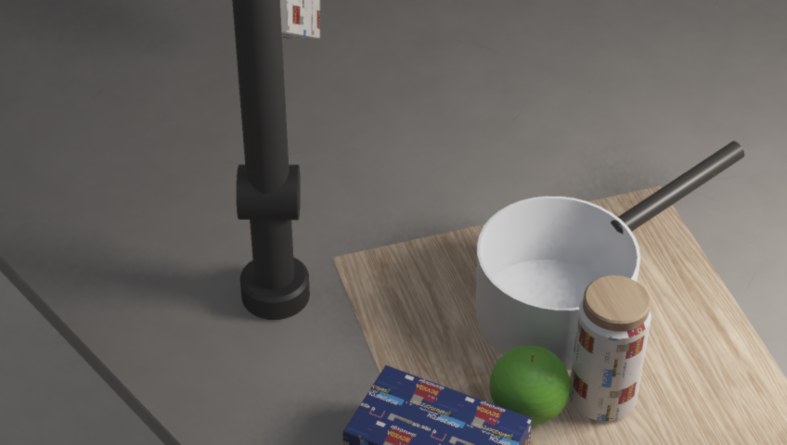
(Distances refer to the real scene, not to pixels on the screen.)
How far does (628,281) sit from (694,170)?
0.229 meters

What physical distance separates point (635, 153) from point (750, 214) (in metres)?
0.162

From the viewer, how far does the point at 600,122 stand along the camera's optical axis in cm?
193.0

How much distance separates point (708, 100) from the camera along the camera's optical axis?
1963mm

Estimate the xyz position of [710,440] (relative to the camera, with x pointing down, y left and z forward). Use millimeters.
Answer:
(220, -319, 1568)

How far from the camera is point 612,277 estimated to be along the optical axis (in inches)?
59.99

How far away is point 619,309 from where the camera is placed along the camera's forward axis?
1493 mm

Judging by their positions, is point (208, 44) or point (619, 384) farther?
point (208, 44)

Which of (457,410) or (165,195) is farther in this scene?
(165,195)

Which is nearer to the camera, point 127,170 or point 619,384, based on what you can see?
point 619,384

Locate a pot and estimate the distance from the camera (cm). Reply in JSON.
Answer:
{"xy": [563, 259], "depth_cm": 174.5}

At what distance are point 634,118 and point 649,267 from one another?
0.862 feet

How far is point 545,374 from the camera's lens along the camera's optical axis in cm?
153.6

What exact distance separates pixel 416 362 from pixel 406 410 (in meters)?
0.131

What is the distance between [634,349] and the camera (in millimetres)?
1511

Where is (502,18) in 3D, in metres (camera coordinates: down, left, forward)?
(-0.274, -0.146, 2.087)

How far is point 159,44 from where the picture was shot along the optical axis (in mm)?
2040

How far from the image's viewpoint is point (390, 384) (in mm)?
1539
